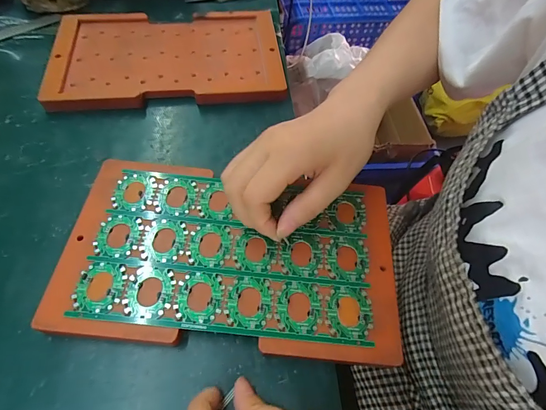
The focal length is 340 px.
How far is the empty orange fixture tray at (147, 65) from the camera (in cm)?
37.5
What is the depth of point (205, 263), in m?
0.249
